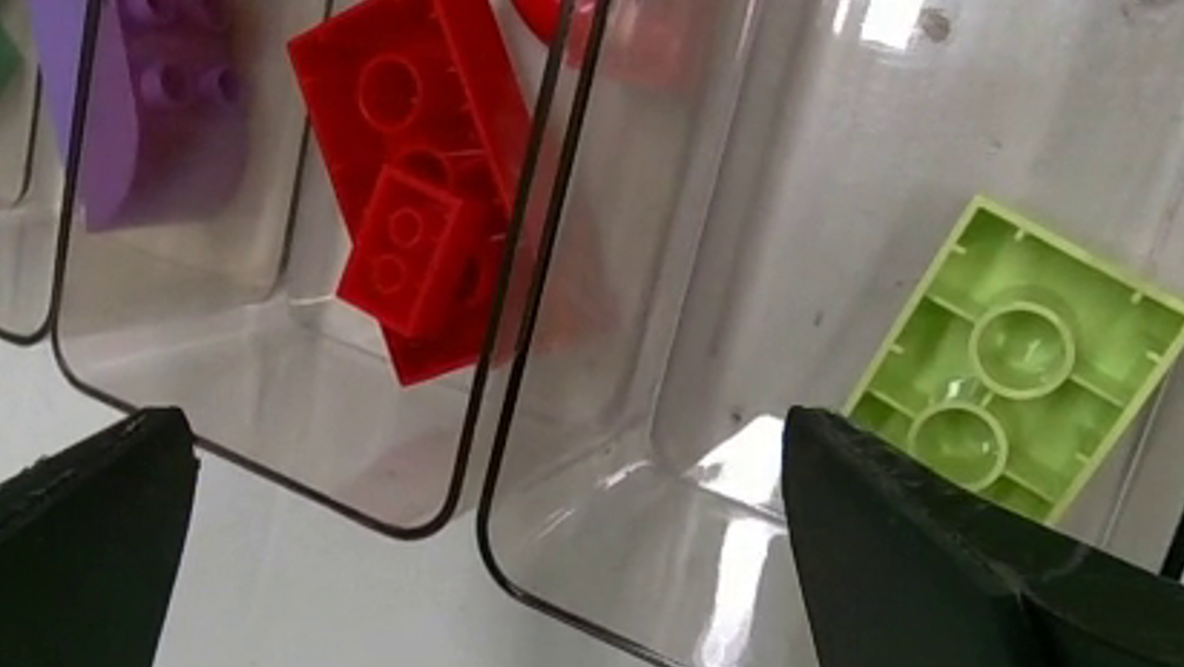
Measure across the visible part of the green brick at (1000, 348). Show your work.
Actual span: about 3.5 cm
Edge pixels: (916, 297), (1129, 427)
Apparent span = sqrt((1129 - 916)^2 + (427 - 297)^2) = 250 px
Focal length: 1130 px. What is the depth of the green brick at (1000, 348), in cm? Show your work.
Depth = focal length * actual span / apparent span = 1130 * 3.5 / 250 = 15.8 cm
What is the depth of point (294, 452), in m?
0.190
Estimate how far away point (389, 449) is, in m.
0.204
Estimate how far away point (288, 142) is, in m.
0.229
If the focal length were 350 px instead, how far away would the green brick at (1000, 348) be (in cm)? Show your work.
Depth = focal length * actual span / apparent span = 350 * 3.5 / 250 = 4.9 cm
